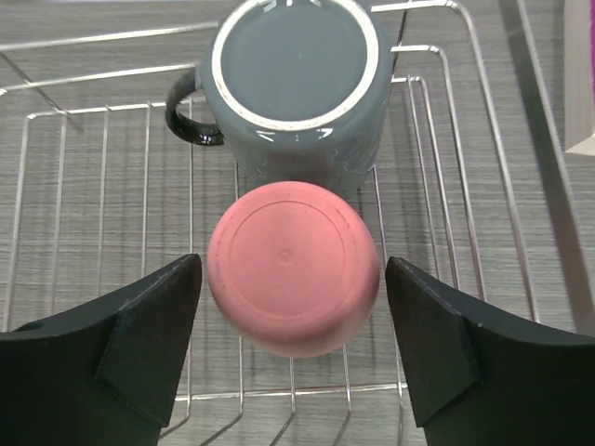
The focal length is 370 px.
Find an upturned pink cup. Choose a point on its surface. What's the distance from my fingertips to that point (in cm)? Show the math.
Where the fingertips would meet: pixel (292, 266), depth: about 14.9 cm
Upturned pink cup: pixel (293, 279), depth: about 11.1 cm
Ahead = object depth - fingertip depth = 11.1 - 14.9 = -3.8 cm
Right of the fingertips: about 0.1 cm
Down from the fingertips: about -0.1 cm
Straight-line distance = sqrt(ahead^2 + right^2 + down^2) = sqrt((-3.8)^2 + 0.1^2 + (-0.1)^2) = 3.8 cm
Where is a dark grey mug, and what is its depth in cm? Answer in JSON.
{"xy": [296, 70], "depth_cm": 15.1}
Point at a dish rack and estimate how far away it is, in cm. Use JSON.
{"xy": [483, 232], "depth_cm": 24.5}
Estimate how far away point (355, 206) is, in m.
0.254
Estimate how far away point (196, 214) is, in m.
0.258
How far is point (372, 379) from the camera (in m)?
0.229
